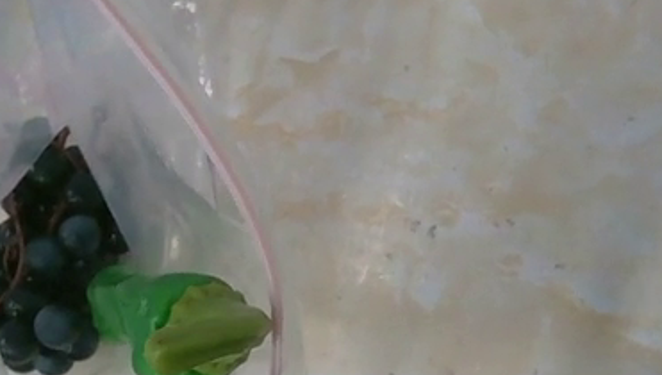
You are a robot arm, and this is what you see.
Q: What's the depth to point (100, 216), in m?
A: About 0.346 metres
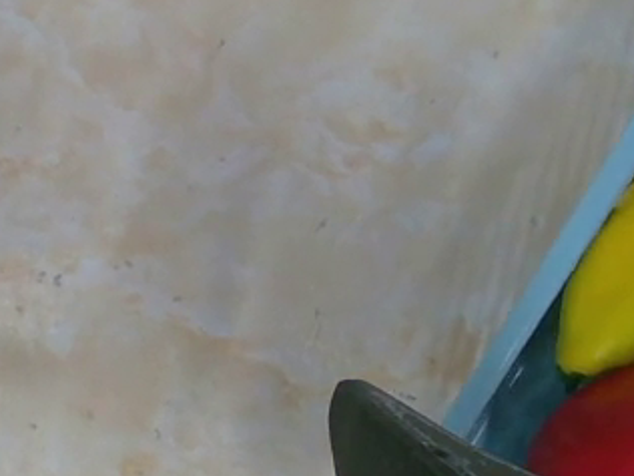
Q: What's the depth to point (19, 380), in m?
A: About 0.305 metres
